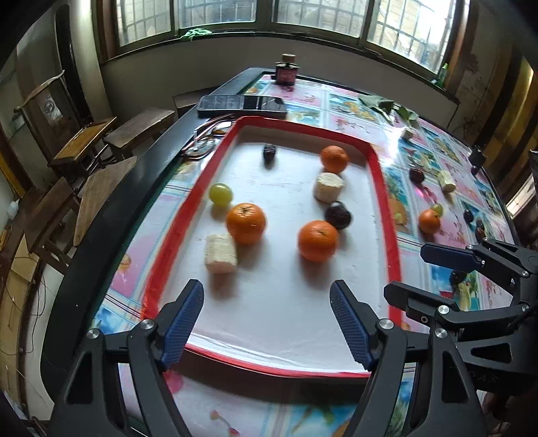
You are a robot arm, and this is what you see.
If x runs from the photo's left edge rightward, is the phone's x minus the orange near <318, 237>'s x negative?
yes
If the orange near <318, 237> and the phone traded places, would the orange near <318, 237> end up to the right or left of the phone?
left
If the arm drove the camera straight at either of the phone or the orange near <318, 237> at the same speed, which would leave more time to stop before impact?
the phone
Relative to the phone, does the green grape near <221, 195> belong to the background or the foreground of the shot?
the foreground
Suppose the gripper picks items starting from the bottom of the frame and working up. Which of the phone or the orange near <318, 237> does it pick second?
the phone
